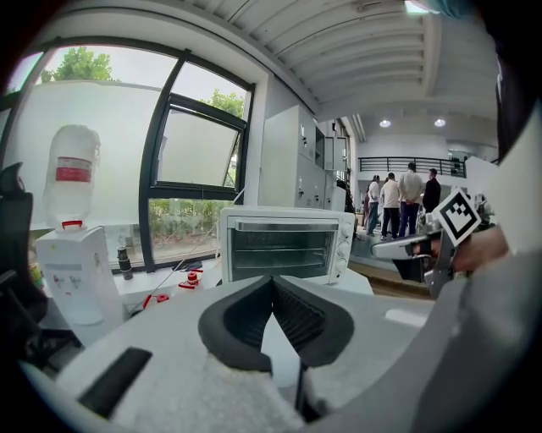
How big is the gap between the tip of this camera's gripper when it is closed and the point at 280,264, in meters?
0.308

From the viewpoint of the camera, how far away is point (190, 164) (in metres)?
1.092

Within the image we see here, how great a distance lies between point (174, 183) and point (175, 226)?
42.2cm

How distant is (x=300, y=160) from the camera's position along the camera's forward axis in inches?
37.43

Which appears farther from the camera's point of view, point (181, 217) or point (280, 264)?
point (181, 217)

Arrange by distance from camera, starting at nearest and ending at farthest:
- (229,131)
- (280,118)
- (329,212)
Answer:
(329,212)
(280,118)
(229,131)

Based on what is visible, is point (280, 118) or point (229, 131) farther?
point (229, 131)

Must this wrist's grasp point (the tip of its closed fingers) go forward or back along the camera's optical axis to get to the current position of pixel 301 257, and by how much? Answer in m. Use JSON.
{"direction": "forward", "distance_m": 0.299}

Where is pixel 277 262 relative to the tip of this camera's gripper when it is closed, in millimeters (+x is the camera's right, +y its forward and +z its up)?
(12, 286, -104)

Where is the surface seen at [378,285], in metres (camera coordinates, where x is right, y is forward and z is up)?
(1.332, 1.195, -0.898)

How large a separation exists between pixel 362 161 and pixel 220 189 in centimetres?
768.2

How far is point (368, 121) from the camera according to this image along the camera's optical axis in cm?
452.3

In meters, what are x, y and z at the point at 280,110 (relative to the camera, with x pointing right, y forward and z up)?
(0.118, 1.330, 1.285)

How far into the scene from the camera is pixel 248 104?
1307 mm

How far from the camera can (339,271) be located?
39.3 cm

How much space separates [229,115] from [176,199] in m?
1.040

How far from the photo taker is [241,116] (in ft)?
4.418

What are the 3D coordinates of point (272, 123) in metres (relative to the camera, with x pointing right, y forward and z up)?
(0.010, 1.091, 0.873)

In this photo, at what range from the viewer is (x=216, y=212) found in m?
1.345

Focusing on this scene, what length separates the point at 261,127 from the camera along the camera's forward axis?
1.198 metres

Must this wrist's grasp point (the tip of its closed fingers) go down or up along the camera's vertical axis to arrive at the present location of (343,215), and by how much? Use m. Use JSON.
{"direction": "up", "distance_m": 0.049}

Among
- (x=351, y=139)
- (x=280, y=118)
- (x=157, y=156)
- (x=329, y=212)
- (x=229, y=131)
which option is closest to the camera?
(x=329, y=212)

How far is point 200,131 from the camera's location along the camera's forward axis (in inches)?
42.37

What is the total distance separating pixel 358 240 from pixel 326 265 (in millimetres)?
2823

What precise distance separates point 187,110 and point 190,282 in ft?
4.850

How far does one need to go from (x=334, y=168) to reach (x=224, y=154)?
124.5 centimetres

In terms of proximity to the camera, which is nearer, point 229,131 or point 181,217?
point 181,217
